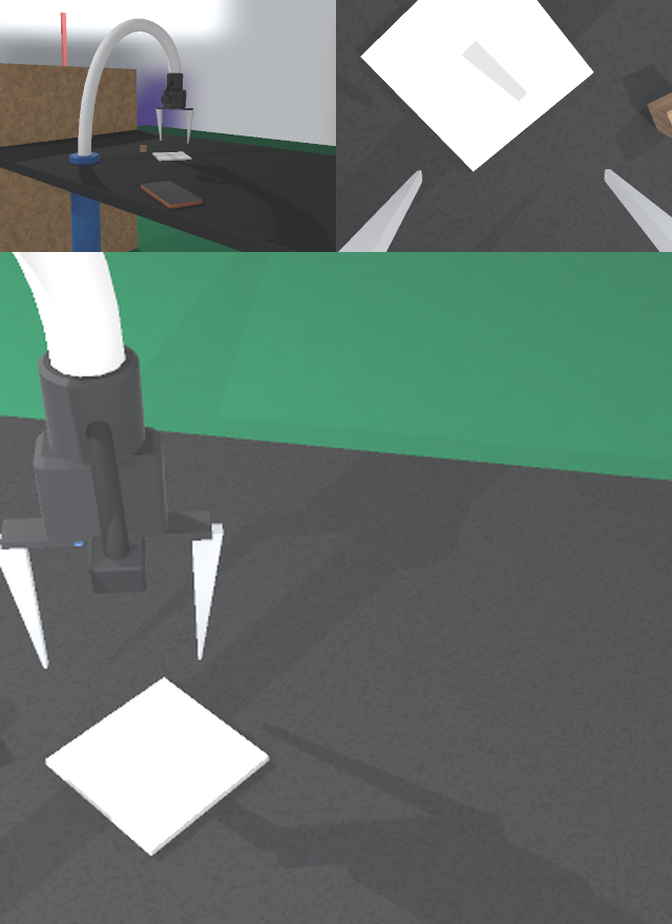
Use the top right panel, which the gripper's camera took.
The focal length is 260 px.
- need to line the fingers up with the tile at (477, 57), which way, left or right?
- Left
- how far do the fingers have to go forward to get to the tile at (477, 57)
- 35 mm
